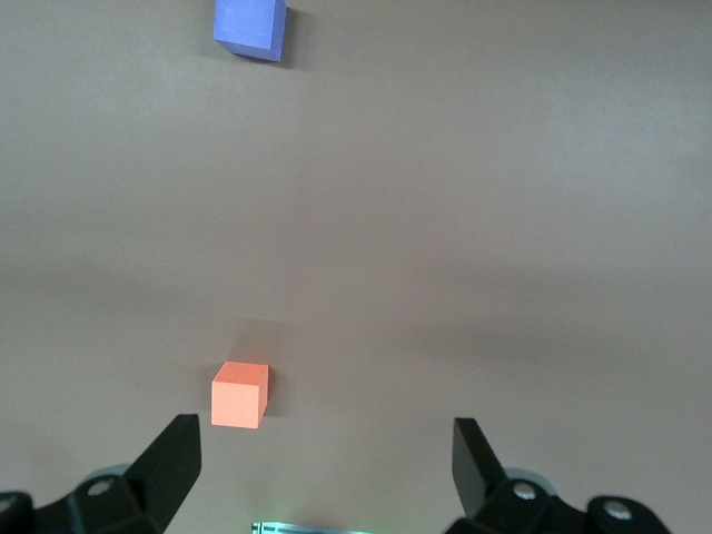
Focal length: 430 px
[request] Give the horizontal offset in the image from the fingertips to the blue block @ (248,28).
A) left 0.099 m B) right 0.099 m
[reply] A
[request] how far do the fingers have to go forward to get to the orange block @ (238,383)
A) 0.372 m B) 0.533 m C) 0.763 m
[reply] A
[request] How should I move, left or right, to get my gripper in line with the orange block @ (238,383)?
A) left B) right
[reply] A
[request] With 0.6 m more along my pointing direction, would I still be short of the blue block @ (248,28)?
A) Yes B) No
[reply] B
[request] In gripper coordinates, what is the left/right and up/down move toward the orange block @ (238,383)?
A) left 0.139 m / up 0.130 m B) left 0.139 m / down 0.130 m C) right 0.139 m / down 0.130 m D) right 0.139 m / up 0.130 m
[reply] B
